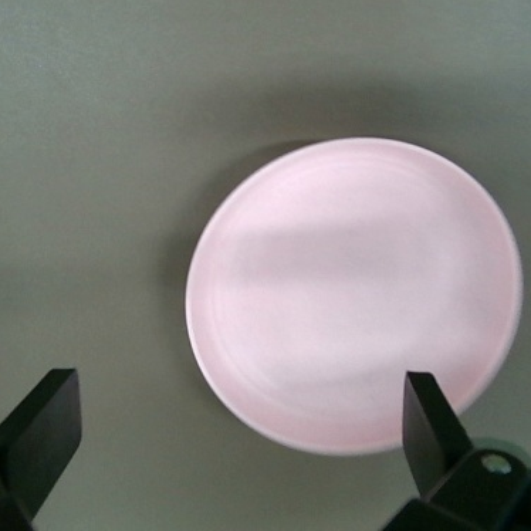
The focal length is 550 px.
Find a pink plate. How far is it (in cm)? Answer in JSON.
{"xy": [352, 293], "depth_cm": 35.2}
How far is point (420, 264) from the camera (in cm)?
35.1
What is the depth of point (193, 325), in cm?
32.8
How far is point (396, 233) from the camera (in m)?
0.34
